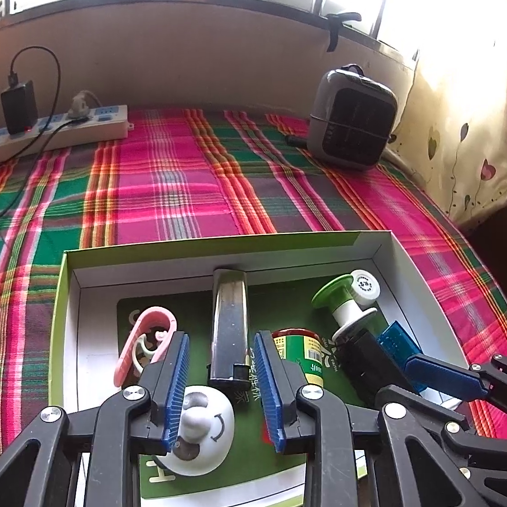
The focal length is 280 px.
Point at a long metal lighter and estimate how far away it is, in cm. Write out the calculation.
Pixel: (229, 322)
Edge pixels: (212, 333), (247, 335)
Span in the image = √((247 − 212)² + (335 − 333)²) = 35 px
Physical span ≈ 2.0 cm
Depth = focal length × physical span / span in the image = 280 × 2.0 / 35 = 16.0 cm
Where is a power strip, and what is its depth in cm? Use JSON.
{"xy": [43, 134], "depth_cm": 27.1}
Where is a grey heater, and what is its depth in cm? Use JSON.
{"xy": [353, 118], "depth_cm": 28.9}
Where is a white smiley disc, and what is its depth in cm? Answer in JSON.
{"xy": [201, 431], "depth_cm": 10.4}
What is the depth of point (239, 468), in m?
0.113
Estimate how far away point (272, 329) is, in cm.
17.0
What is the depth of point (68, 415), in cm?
6.9
